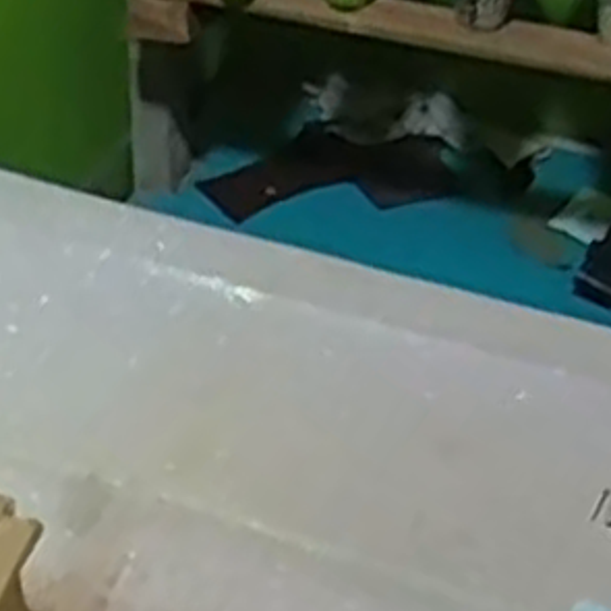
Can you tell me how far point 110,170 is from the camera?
3.896ft

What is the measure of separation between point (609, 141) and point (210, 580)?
2.306ft

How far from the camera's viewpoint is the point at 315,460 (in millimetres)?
792

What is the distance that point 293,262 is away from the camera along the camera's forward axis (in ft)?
2.99

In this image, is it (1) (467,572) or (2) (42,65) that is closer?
(1) (467,572)

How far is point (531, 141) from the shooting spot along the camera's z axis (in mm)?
1263

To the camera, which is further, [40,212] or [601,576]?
[40,212]

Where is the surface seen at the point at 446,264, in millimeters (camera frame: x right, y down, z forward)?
(121, -36, 1208)

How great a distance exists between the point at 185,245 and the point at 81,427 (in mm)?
171

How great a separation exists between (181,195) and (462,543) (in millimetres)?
544

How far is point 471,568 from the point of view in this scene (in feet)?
2.45

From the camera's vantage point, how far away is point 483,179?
4.271 feet

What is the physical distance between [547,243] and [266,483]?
1.605ft

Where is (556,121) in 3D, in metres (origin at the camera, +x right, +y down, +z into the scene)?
(0.230, -0.169, 1.289)

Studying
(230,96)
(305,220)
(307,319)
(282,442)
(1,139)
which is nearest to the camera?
(282,442)

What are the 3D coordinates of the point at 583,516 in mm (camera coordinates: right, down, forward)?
(153, 117, 778)

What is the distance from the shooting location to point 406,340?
867mm

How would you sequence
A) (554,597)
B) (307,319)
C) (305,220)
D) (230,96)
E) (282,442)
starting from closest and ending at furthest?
(554,597) → (282,442) → (307,319) → (305,220) → (230,96)

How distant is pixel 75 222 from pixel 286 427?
0.23 meters

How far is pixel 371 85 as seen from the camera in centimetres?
134.3

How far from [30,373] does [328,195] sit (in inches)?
19.01

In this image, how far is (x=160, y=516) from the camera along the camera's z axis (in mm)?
759

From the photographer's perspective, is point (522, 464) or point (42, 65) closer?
point (522, 464)
